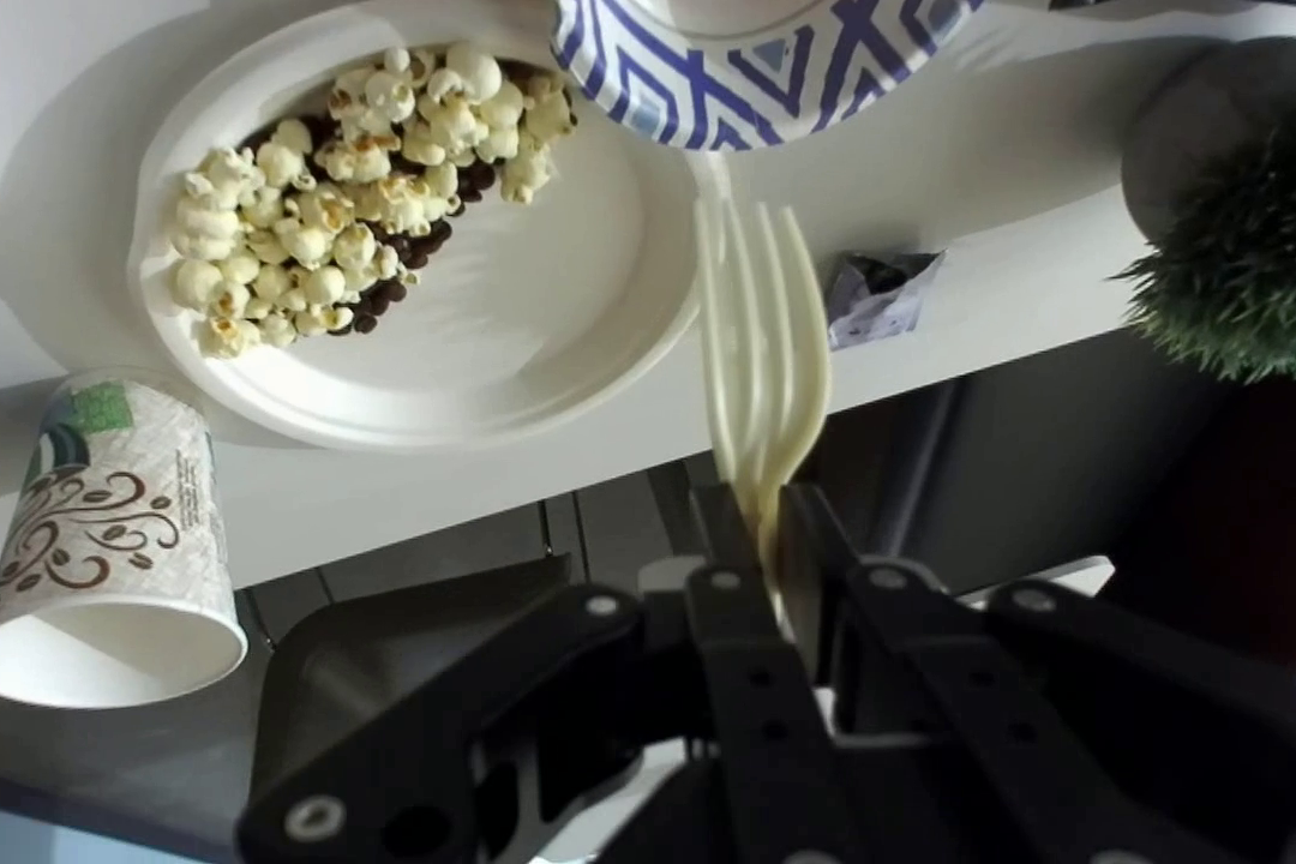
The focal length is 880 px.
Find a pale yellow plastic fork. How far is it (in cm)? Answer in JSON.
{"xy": [772, 348], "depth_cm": 17.6}
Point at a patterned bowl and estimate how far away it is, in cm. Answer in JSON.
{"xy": [766, 84], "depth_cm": 29.7}
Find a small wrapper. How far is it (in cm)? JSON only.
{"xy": [882, 299], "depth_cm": 41.4}
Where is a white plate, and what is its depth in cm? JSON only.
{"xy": [562, 288], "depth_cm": 38.2}
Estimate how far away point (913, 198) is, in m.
0.394
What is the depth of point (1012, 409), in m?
1.180
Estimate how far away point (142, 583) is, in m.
0.296
